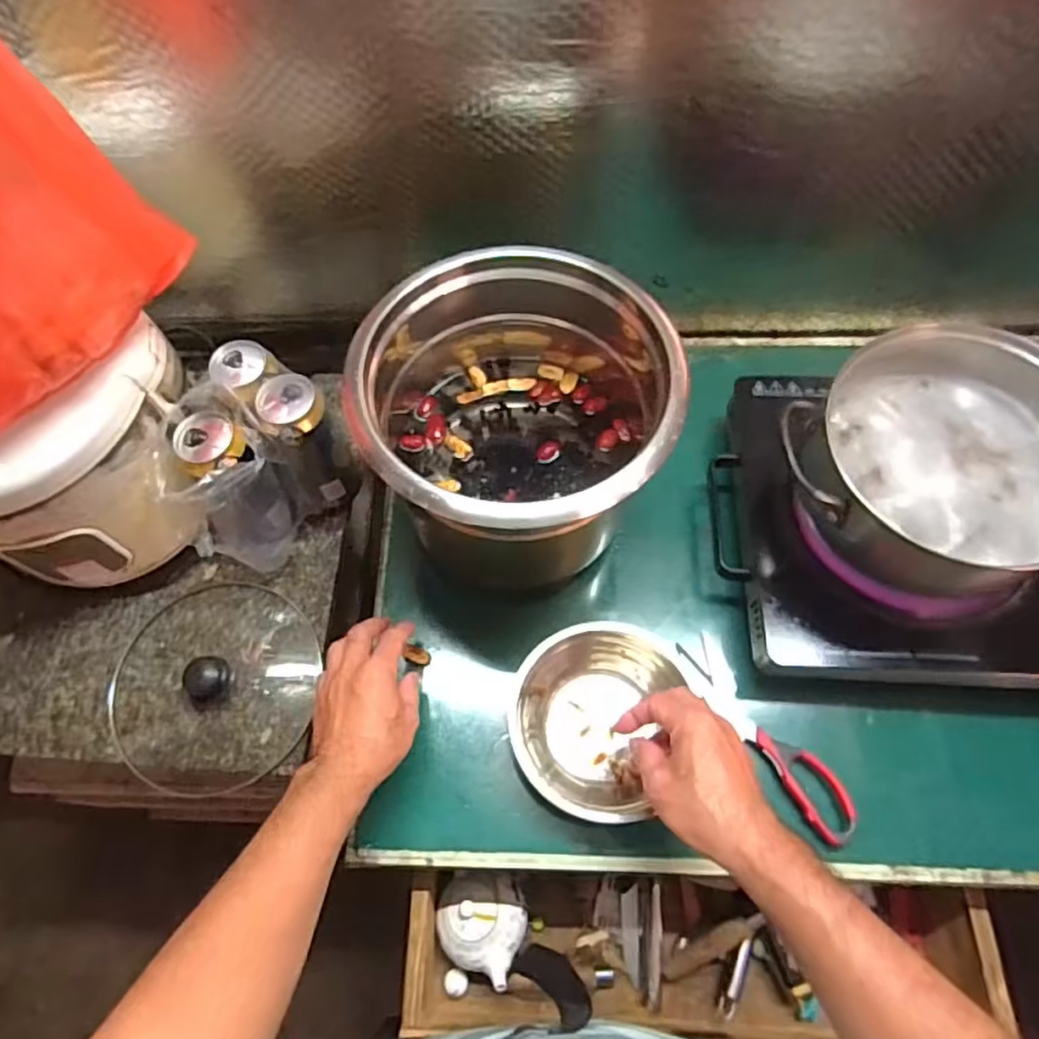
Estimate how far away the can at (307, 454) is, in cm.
67.5
